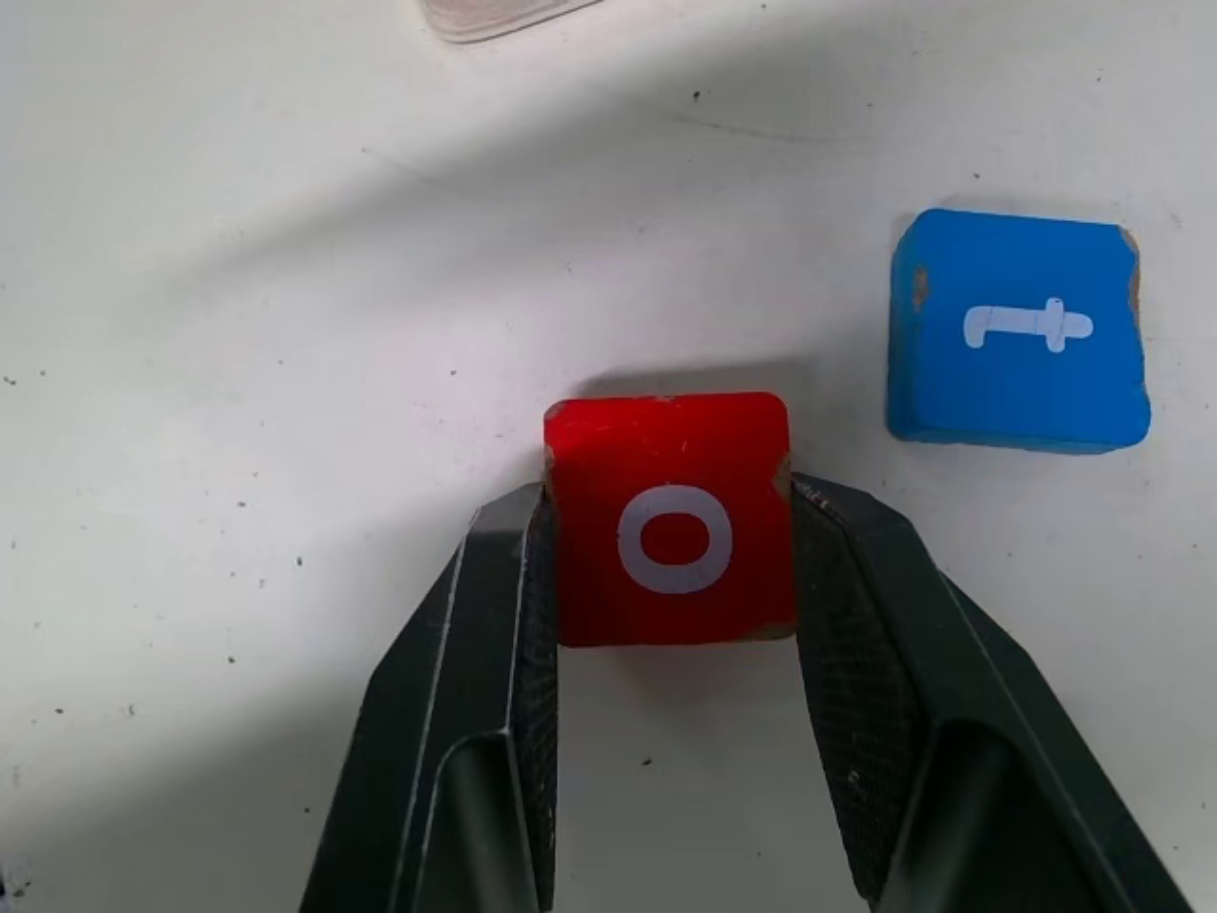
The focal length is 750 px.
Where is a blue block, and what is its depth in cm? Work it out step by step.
Location: (1016, 333)
Opposite edges: (1013, 446), (1030, 220)
Size in the image = √((1030 - 1013)² + (446 - 220)²) = 227 px
Actual size ≈ 3.2 cm
Distance = focal length × actual size / size in the image = 750 × 3.2 / 227 = 10.6 cm
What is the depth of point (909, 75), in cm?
11.8
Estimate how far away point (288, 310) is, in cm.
11.1
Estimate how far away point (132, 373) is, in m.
0.11
